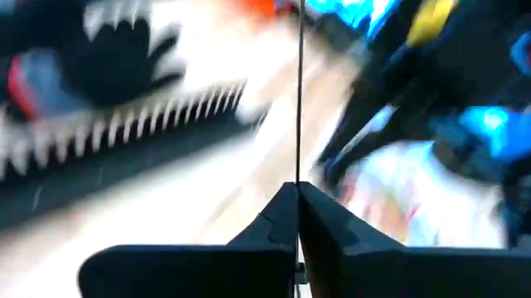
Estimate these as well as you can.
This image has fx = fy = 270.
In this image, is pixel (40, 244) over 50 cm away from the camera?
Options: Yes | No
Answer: No
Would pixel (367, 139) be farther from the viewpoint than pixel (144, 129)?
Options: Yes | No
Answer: No
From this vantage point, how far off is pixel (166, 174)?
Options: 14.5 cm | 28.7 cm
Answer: 28.7 cm
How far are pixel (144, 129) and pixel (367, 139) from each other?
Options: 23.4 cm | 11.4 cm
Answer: 23.4 cm
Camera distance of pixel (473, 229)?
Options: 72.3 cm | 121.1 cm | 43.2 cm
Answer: 43.2 cm
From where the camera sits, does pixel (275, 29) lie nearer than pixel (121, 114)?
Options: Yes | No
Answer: No
